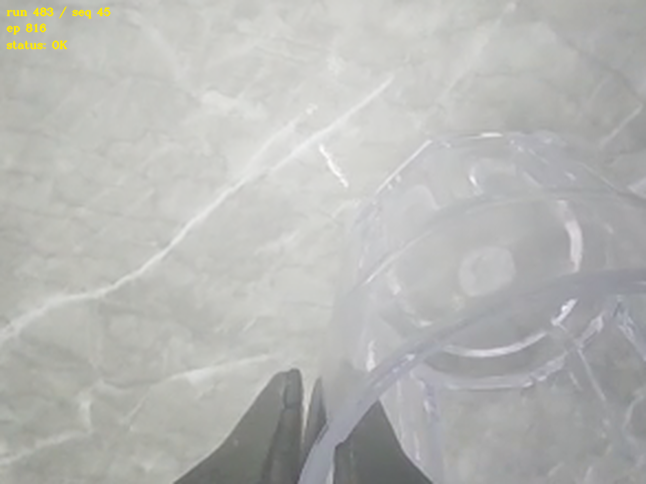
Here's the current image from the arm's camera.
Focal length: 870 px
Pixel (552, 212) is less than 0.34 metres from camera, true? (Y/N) Y
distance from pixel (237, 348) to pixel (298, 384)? 0.072 metres
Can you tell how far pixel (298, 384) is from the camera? 0.137 metres
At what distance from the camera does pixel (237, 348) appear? 0.206 metres
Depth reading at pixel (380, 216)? 0.193 metres
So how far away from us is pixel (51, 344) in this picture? 0.202 metres
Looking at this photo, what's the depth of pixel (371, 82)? 0.181 metres
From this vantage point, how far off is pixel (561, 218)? 0.188 metres
